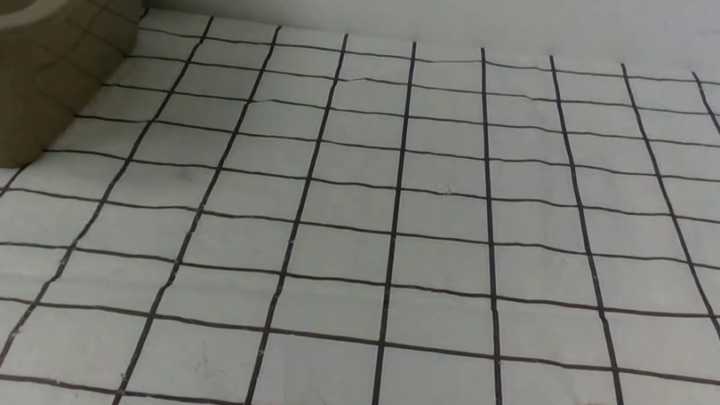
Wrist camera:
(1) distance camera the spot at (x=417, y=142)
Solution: roughly 0.47m
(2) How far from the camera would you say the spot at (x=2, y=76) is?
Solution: roughly 0.38m
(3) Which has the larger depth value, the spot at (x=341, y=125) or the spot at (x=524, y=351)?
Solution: the spot at (x=341, y=125)
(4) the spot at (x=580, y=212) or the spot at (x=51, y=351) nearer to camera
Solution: the spot at (x=51, y=351)
